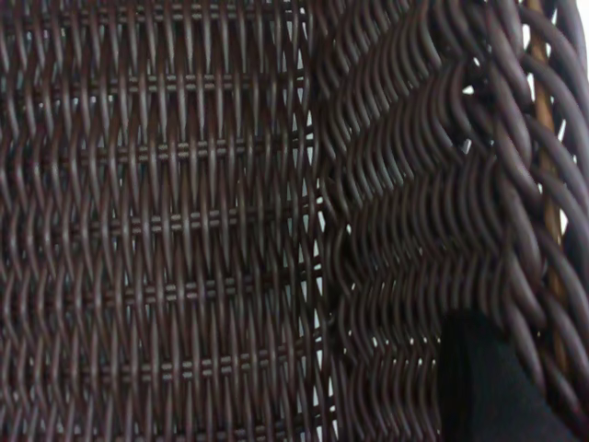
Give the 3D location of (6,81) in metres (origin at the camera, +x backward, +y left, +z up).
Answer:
(-0.215, 0.111, 0.055)

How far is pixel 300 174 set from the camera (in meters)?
0.217

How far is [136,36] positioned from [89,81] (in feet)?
0.085

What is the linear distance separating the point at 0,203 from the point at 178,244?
65 mm

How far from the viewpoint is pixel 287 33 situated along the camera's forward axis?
9.00 inches

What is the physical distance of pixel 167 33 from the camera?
0.225 meters

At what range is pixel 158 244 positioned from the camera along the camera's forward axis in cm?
20.8

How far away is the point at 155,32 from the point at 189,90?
0.028m

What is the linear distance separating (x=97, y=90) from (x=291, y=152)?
7.9 cm

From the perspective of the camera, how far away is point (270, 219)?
213mm

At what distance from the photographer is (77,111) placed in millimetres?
218

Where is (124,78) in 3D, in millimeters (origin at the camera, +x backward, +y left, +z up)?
(-222, 69, 58)

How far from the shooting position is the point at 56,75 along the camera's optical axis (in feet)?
0.723

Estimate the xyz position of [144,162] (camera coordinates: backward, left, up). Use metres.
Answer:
(-0.215, 0.059, 0.025)

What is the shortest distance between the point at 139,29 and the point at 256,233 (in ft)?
0.310

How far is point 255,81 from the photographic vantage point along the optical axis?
0.225 meters

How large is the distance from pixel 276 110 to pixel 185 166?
4.2 cm

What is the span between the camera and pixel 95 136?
0.707 feet
